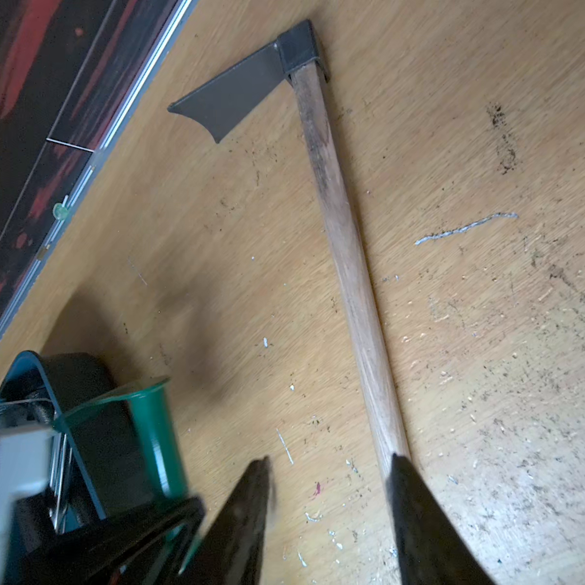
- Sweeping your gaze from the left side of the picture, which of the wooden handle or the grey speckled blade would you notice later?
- The wooden handle.
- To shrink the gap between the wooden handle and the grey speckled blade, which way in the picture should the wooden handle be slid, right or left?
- Left.
